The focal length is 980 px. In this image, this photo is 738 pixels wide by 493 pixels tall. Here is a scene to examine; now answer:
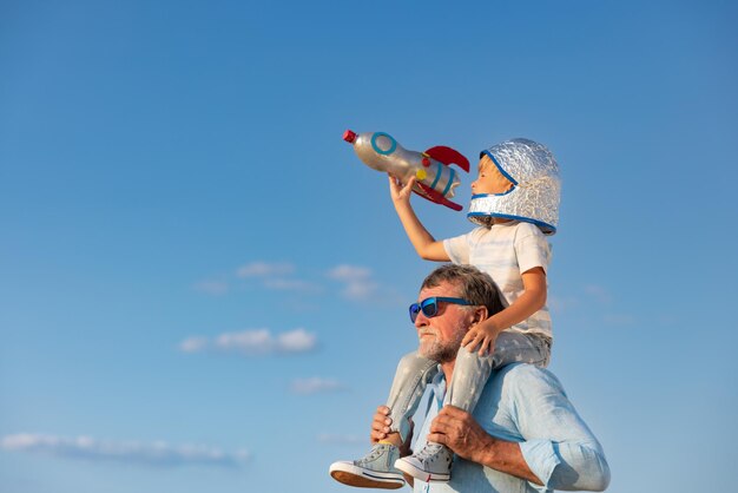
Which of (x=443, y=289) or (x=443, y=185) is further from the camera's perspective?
(x=443, y=185)

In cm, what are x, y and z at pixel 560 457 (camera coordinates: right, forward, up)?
(101, 517, -111)

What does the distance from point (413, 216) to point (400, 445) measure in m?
2.70

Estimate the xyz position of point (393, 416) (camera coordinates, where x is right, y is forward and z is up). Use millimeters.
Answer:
(163, 6621, -1151)

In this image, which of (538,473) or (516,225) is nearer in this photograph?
(538,473)

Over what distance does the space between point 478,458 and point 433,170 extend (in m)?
3.67

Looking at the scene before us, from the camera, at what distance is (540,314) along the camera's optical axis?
23.6 feet

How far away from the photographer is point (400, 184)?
28.9 feet

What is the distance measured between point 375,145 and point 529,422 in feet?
12.1

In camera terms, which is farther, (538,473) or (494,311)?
(494,311)

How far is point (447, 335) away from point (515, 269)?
4.72 ft

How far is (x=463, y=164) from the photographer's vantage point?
867cm

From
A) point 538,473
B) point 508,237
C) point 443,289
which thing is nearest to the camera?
point 538,473

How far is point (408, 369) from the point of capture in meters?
6.70

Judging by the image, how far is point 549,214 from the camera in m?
7.79

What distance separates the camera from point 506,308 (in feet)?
21.1

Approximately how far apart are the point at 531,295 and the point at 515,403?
4.60ft

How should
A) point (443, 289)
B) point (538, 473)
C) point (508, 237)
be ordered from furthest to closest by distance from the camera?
point (508, 237) > point (443, 289) > point (538, 473)

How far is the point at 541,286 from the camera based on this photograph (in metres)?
7.17

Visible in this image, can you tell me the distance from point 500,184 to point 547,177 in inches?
14.9

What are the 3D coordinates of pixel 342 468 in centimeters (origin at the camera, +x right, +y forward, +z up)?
(-17, 618, -140)

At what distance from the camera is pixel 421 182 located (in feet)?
28.3

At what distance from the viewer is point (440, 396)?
634cm
